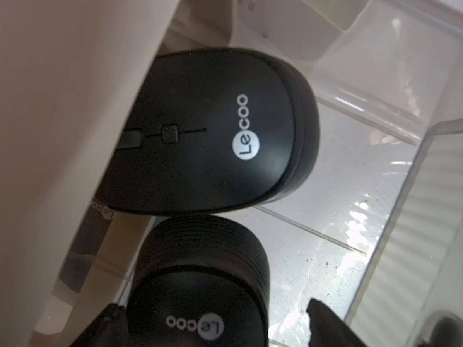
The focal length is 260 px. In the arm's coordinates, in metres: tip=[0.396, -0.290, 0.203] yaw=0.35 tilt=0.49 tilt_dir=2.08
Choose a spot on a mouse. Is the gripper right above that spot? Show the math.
Mouse: at (216, 149)
Where the gripper would land: (213, 318)
Offset right in the image ~ 0.001 m
Offset up in the image ~ 0.057 m
Image right, in the arm's axes = (cos(yaw), sin(yaw)) = (cos(0.35), sin(0.35)) = (0.939, 0.343)
Image up, in the arm's axes = (-sin(yaw), cos(yaw)) = (-0.343, 0.939)
Move = offset right * image right + offset up * image up = 0.001 * (0.939, 0.343) + 0.057 * (-0.343, 0.939) = (-0.019, 0.054) m
Goal = tip + move = (0.396, -0.290) + (-0.019, 0.054) = (0.377, -0.236) m
Length of the move = sqrt((-0.019)**2 + 0.054**2) = 0.057 m
Lined up (within 0.02 m)? 0.057 >= 0.02, so no
